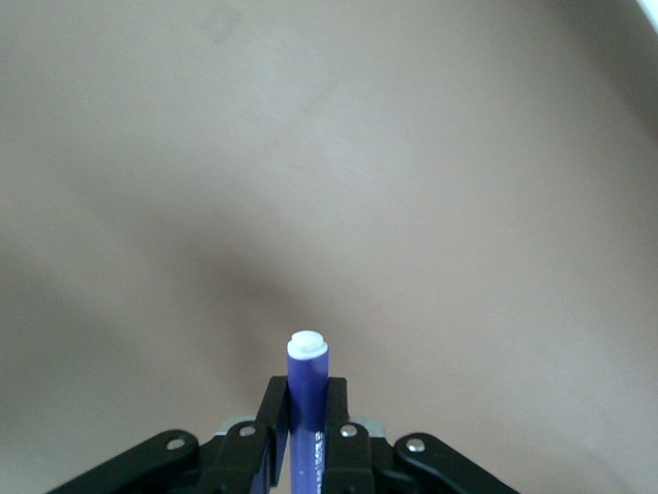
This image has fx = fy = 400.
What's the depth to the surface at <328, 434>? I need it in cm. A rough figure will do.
It's 12 cm away.

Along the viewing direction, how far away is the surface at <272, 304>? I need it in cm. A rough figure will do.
That's 36 cm.

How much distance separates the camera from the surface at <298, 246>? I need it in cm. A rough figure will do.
The depth is 35 cm.

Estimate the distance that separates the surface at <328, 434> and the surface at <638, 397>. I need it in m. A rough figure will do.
It's about 0.46 m.

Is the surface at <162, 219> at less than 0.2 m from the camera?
No

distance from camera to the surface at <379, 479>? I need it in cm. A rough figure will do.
I'd say 11 cm.

